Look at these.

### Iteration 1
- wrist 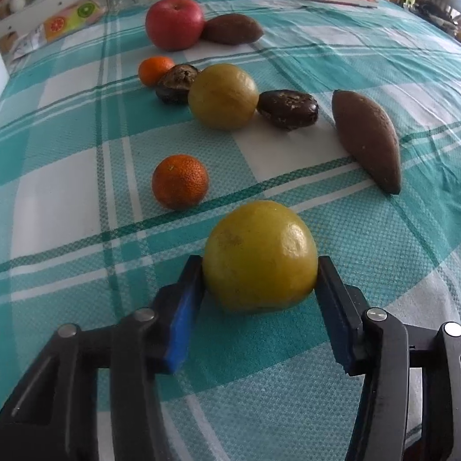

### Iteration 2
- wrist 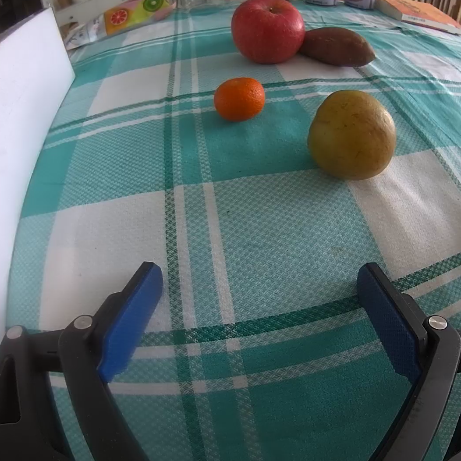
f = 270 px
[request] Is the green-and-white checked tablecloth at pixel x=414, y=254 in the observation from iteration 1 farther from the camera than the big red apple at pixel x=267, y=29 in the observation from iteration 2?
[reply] No
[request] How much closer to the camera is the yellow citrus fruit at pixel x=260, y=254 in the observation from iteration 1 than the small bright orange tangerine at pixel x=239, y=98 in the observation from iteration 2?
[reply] 6.7 cm
